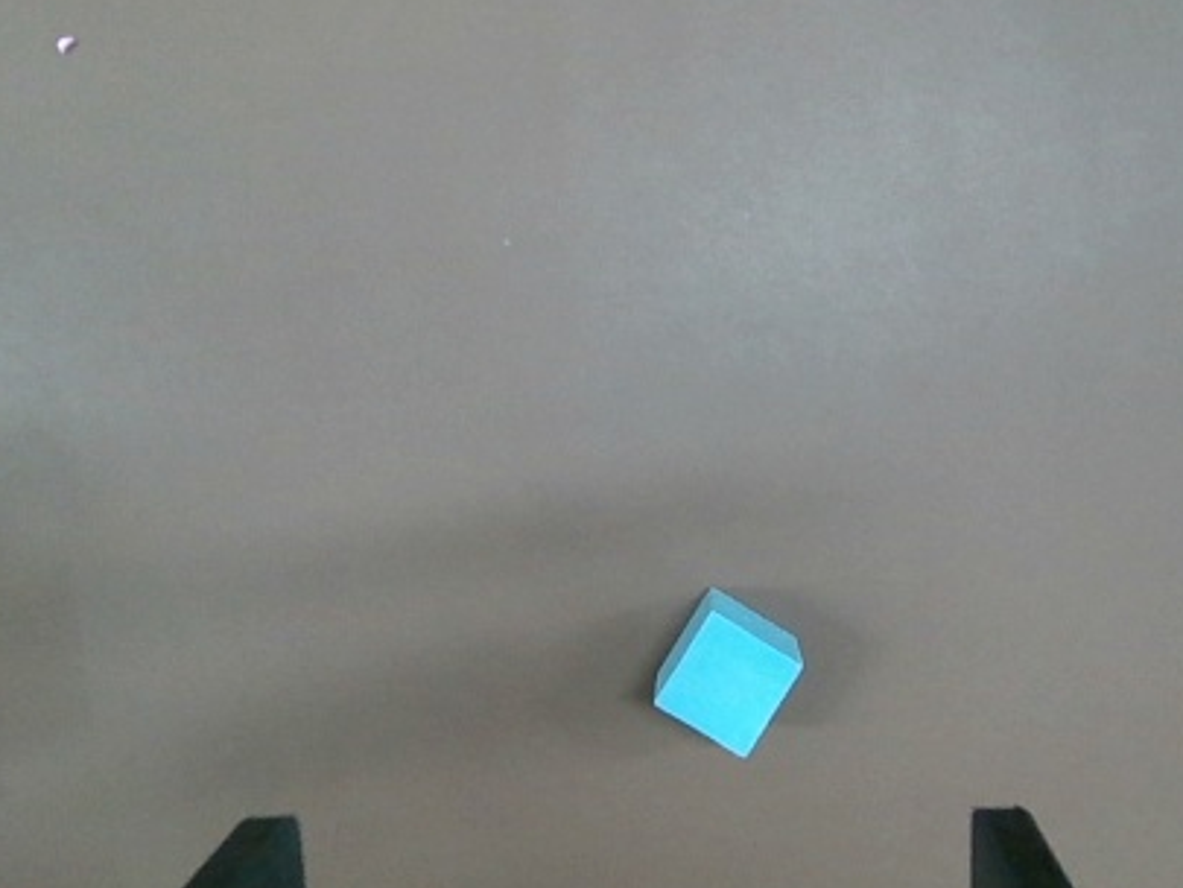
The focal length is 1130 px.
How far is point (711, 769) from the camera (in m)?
0.670
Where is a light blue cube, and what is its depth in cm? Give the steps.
Location: (731, 670)
Edges: (695, 727), (763, 618)
Size in pixels = √((763 - 695)² + (727 - 618)²) = 128 px
Physical size ≈ 6.9 cm
Depth = focal length × physical size / size in pixels = 1130 × 6.9 / 128 = 60.9 cm
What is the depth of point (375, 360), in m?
0.649
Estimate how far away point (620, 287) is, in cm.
64.9
